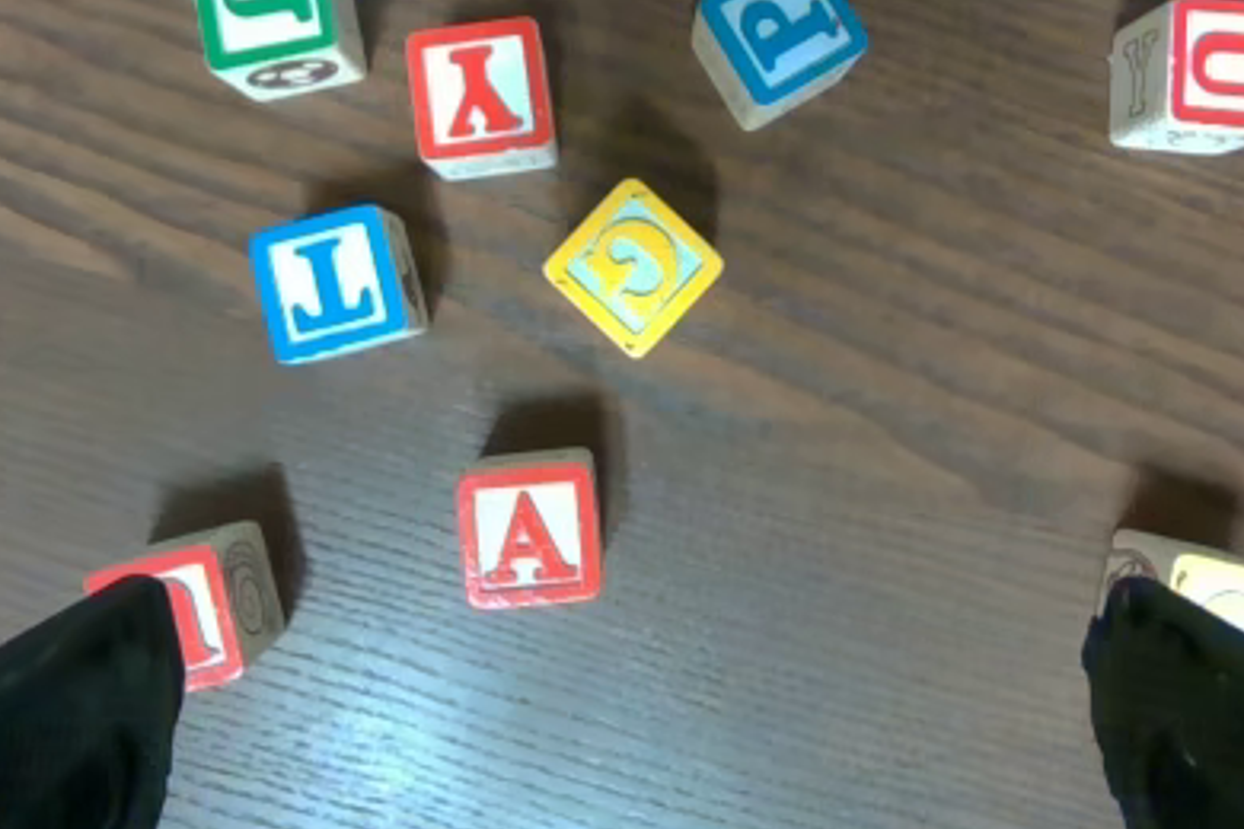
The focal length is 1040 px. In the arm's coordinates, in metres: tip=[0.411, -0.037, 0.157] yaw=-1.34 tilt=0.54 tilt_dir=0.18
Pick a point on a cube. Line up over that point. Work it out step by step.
Cube: at (636, 266)
Where the gripper would land: (600, 472)
Offset right in the image ≈ 0.008 m
Offset up in the image ≈ 0.045 m
Image right, in the arm's axes = (cos(yaw), sin(yaw)) = (cos(-1.34), sin(-1.34)) = (0.229, -0.973)
Image up, in the arm's axes = (-sin(yaw), cos(yaw)) = (0.973, 0.229)
Move = offset right × image right + offset up × image up = 0.008 × (0.229, -0.973) + 0.045 × (0.973, 0.229) = (0.046, 0.003) m
Goal = tip + move = (0.411, -0.037) + (0.046, 0.003) = (0.457, -0.034) m
Length of the move = √(0.046² + 0.003²) = 0.046 m
Lined up before the move (within 0.02 m)? 0.046 ≥ 0.02, so no
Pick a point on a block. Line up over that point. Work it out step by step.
Block: at (779, 36)
Where the gripper would land: (600, 472)
Offset right in the image ≈ 0.040 m
Offset up in the image ≈ 0.099 m
Image right, in the arm's axes = (cos(yaw), sin(yaw)) = (cos(-1.34), sin(-1.34)) = (0.229, -0.973)
Image up, in the arm's axes = (-sin(yaw), cos(yaw)) = (0.973, 0.229)
Move = offset right × image right + offset up × image up = 0.040 × (0.229, -0.973) + 0.099 × (0.973, 0.229) = (0.105, -0.016) m
Goal = tip + move = (0.411, -0.037) + (0.105, -0.016) = (0.516, -0.053) m
Length of the move = √(0.105² + (-0.016)²) = 0.106 m
Lined up before the move (within 0.02 m)? 0.106 ≥ 0.02, so no
